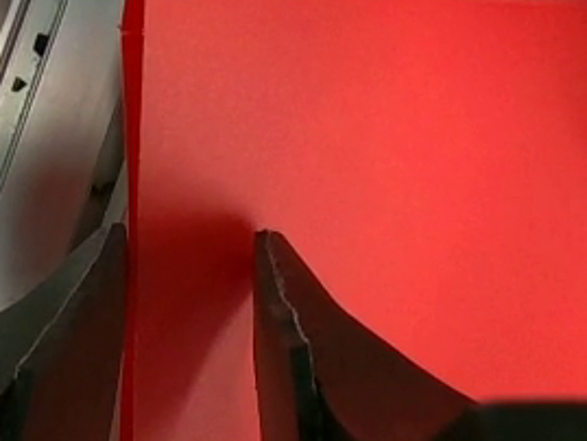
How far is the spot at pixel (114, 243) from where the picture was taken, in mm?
approximately 134 millimeters

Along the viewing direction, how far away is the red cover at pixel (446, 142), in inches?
approximately 6.7 inches

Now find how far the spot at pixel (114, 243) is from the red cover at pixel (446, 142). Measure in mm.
approximately 71 millimeters

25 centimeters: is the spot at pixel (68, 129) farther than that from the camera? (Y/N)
N

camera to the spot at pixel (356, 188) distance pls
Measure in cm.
approximately 16.5 centimeters

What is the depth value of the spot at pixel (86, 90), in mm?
approximately 192 millimeters

